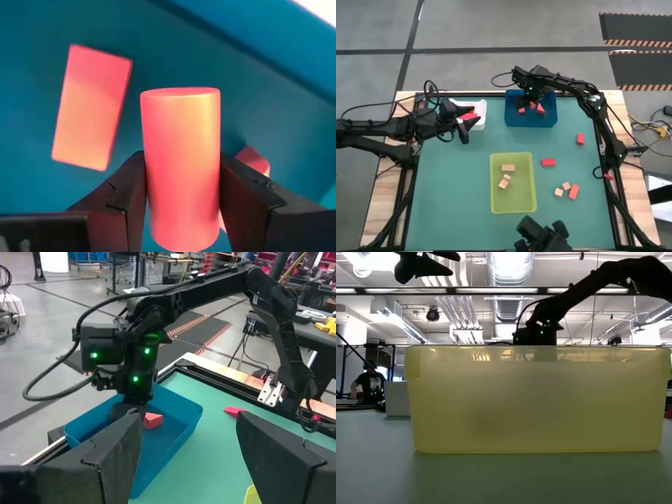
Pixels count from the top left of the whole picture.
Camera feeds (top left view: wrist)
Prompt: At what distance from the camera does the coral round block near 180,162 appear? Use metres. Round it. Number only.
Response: 0.08

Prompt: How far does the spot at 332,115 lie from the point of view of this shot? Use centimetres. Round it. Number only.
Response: 16

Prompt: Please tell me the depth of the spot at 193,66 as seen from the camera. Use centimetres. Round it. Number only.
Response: 14

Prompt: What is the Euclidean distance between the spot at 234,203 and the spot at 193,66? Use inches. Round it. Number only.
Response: 3

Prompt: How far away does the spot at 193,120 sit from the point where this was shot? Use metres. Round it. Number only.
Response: 0.08

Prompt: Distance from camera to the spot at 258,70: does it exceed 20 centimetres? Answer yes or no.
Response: No.

